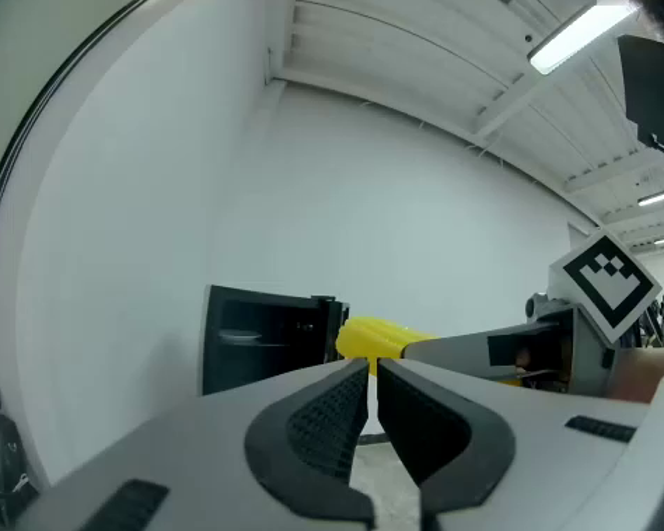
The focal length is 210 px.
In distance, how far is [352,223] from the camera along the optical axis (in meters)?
1.463

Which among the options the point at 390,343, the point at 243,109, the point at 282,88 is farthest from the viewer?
the point at 282,88

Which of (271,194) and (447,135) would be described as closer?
(271,194)

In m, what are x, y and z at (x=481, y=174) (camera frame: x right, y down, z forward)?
(1.521, -0.956, 1.733)

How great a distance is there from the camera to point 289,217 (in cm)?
140.6

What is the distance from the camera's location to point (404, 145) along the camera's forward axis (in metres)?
1.629

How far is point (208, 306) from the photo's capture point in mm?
549

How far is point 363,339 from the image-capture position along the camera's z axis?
0.180 meters

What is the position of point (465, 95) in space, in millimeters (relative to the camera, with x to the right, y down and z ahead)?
(1185, -1608, 1375)

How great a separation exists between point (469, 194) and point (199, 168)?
2.115 meters

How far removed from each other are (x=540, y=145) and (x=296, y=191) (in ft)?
9.100

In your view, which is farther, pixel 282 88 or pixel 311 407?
pixel 282 88

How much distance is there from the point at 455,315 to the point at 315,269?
1.149 m

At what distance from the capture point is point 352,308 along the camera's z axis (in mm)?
1386

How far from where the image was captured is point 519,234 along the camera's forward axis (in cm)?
170.8

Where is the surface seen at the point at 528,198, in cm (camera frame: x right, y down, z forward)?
(237.1, -81.9, 182.1)

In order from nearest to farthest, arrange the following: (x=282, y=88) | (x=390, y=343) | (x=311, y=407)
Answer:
(x=311, y=407)
(x=390, y=343)
(x=282, y=88)

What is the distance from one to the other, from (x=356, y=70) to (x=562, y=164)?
2.845 metres

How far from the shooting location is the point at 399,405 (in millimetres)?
83

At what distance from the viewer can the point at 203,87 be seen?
758mm

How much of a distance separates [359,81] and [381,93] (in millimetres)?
223

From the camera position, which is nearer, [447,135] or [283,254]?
[283,254]

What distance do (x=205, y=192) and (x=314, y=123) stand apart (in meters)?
1.021
